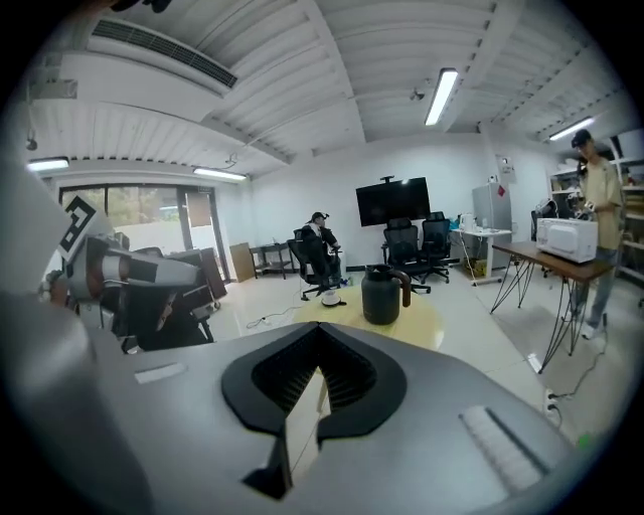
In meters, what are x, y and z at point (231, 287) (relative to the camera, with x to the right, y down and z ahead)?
(-2.203, 0.823, 3.418)

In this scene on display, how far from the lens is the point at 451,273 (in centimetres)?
218.6

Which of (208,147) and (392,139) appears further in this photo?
(392,139)

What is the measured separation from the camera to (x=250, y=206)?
3.972 metres

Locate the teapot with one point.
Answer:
(380,297)

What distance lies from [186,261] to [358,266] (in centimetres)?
319.9

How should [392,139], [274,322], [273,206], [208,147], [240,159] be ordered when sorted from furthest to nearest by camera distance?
[273,206] > [240,159] > [392,139] > [208,147] > [274,322]

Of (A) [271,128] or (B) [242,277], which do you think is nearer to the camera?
(A) [271,128]

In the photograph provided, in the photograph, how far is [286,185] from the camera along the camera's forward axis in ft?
11.541

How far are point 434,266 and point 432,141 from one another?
96.52 inches

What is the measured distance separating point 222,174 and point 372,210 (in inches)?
116.41

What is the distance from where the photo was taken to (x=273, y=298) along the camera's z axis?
8.374 ft

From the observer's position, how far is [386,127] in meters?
2.290

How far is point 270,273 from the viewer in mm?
4251

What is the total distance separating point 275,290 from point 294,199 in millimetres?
2135

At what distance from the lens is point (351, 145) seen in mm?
2793

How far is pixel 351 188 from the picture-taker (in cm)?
298.8

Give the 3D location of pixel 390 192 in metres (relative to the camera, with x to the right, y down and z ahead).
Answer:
(1.182, -1.037, 2.324)
